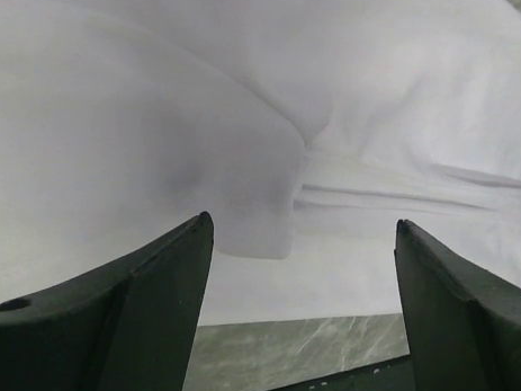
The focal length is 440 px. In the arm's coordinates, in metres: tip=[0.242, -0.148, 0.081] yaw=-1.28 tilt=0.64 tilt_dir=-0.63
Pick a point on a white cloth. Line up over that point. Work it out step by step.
White cloth: pixel (293, 70)
Spot straight below the gripper: (227, 145)
Offset right in the image ≈ 0.034 m
Offset up in the image ≈ 0.031 m
Image right, in the arm's axes = (cos(yaw), sin(yaw)) = (cos(-1.28), sin(-1.28)) = (0.287, -0.958)
Image up, in the arm's axes = (-sin(yaw), cos(yaw)) = (0.958, 0.287)
Move = offset right · image right + offset up · image up = 0.034 · (0.287, -0.958) + 0.031 · (0.958, 0.287) = (0.039, -0.024) m
New position = tip + move = (0.242, -0.148) + (0.039, -0.024) = (0.281, -0.172) m
Distance to move = √(0.039² + (-0.024)²) = 0.046 m
Lined up before moving (within 0.02 m)? 0.046 ≥ 0.02, so no
